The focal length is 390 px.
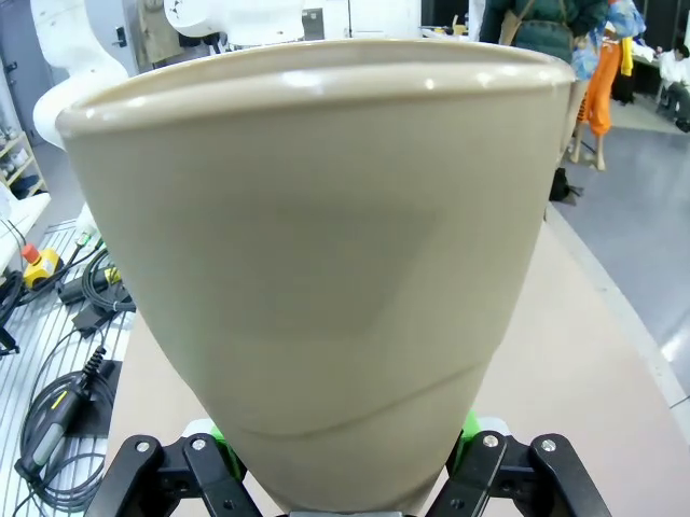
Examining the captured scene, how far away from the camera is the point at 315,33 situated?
327.2 cm

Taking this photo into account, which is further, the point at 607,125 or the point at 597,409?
the point at 607,125

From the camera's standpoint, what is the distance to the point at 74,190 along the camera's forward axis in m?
2.525

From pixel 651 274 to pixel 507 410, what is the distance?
1.908m

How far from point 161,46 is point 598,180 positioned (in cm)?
380.0

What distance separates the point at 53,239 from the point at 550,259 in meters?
1.105

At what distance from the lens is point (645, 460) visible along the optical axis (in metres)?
0.273

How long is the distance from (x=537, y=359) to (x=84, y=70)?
87.4 centimetres

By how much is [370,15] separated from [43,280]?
375.6cm

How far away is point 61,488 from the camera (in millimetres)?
394

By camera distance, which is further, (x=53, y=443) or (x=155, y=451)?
(x=53, y=443)

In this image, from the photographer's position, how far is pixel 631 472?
0.268m

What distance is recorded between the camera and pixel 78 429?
0.460 m

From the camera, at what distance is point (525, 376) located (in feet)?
1.194

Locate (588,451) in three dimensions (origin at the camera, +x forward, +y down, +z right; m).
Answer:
(0.294, 0.170, 0.229)

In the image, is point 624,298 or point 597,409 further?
point 624,298

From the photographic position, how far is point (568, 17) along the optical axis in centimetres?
129.6

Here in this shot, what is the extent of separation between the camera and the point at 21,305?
2.054 ft

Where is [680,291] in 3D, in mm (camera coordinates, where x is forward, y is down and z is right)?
(1493, 98, 1732)

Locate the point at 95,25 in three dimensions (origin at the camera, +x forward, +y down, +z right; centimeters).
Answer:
(249.0, -224.1, -227.6)

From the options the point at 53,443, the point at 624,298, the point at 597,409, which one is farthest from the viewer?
the point at 624,298

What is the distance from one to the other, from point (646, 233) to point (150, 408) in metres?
2.493

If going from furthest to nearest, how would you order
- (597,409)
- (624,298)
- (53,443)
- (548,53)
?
(624,298)
(548,53)
(53,443)
(597,409)
